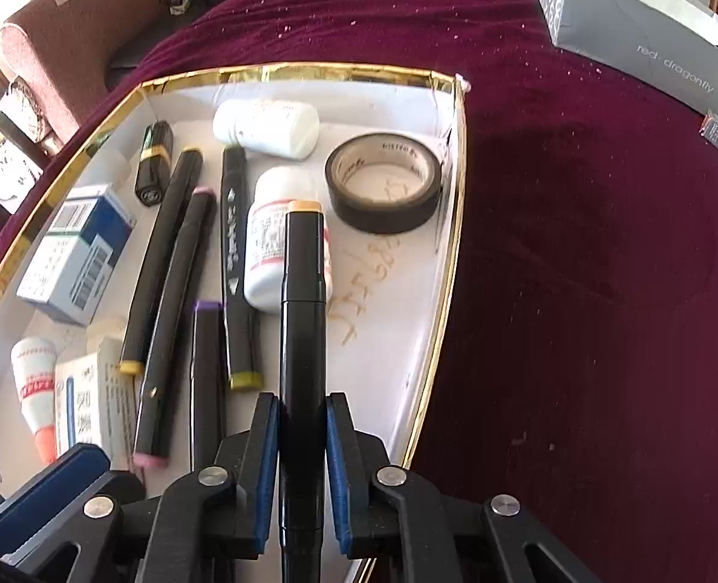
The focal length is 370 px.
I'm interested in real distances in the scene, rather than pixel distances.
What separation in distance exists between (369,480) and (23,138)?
0.756 metres

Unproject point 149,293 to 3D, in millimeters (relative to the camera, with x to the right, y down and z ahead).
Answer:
(-96, 0, 154)

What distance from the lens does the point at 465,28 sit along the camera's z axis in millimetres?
292

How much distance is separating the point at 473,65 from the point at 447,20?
0.330ft

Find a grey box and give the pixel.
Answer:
(649,48)

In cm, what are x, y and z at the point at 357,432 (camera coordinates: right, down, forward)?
(0.0, 3.9, 9.8)

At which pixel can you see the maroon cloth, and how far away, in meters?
(589,277), 0.164 meters

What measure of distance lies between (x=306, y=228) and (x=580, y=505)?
154 millimetres

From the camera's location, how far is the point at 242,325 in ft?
0.472

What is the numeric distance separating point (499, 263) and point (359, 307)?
2.80 inches

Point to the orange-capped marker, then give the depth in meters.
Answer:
(302, 290), 0.117 meters

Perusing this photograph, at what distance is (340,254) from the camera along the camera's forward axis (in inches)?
6.78

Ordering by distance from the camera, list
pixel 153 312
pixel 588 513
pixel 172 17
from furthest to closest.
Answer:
1. pixel 172 17
2. pixel 153 312
3. pixel 588 513

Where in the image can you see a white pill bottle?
[270, 241]

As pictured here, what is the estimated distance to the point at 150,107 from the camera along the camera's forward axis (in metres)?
0.226

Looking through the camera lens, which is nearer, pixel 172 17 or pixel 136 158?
pixel 136 158

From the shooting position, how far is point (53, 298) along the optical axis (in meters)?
0.135

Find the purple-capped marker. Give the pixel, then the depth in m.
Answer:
[209,399], 0.131 m

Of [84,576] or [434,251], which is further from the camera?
[434,251]

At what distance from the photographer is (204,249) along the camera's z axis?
173 mm

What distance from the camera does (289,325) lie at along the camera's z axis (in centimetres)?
11.3

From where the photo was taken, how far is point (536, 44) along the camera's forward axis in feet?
0.923
